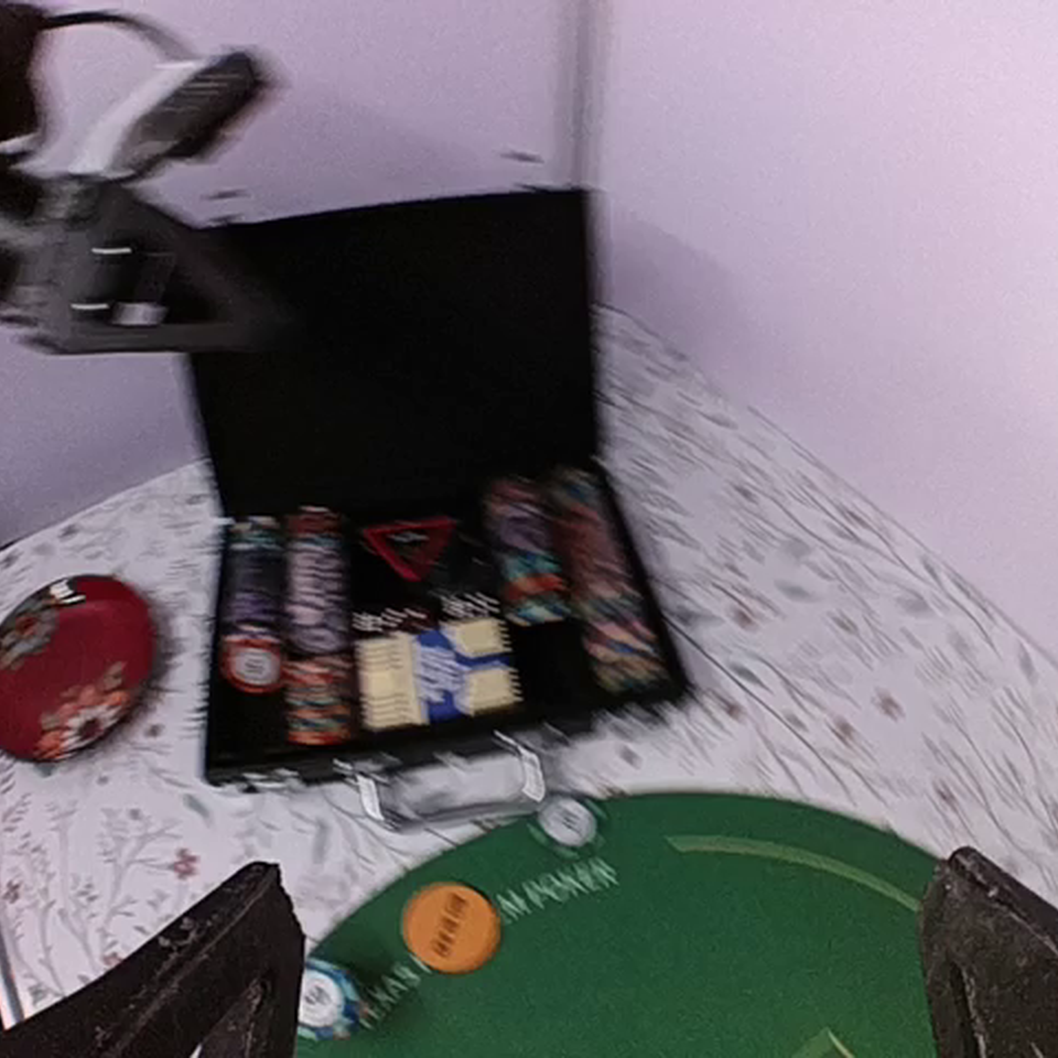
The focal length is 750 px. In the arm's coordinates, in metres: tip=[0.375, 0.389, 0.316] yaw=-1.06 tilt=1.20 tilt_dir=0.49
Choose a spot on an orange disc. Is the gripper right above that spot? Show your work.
Orange disc: pixel (448, 920)
Going straight down, the gripper lands at: (584, 1052)
Gap right in the picture: about -0.072 m
Gap up in the picture: about 0.069 m
Picture right, in the arm's axes = (cos(yaw), sin(yaw)) = (cos(-1.06), sin(-1.06)) = (0.489, -0.872)
Picture up, in the arm's axes = (-sin(yaw), cos(yaw)) = (0.872, 0.489)
Move = gap right * picture right + gap up * picture up = -0.072 * (0.489, -0.872) + 0.069 * (0.872, 0.489) = (0.025, 0.097) m
New position = tip + move = (0.375, 0.389) + (0.025, 0.097) = (0.400, 0.486) m
Distance to move = sqrt(0.025^2 + 0.097^2) = 0.100 m
Lined up (within 0.02 m)? 0.100 >= 0.02, so no
